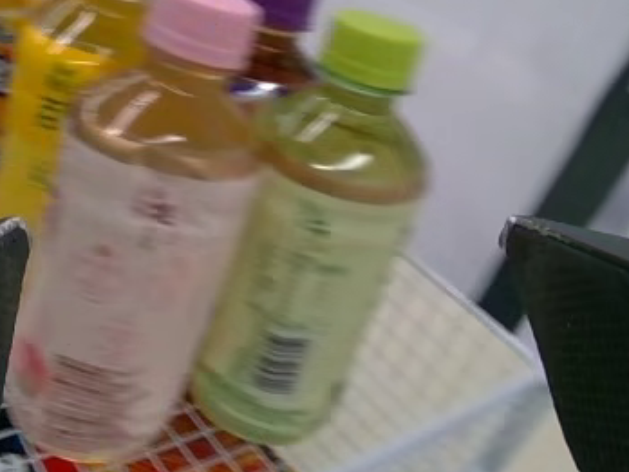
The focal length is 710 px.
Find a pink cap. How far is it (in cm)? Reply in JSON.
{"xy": [201, 24], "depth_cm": 20.1}
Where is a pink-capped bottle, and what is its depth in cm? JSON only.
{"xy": [156, 178], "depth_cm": 20.3}
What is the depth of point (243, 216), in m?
0.22
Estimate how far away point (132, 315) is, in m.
0.22
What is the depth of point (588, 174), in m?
0.71
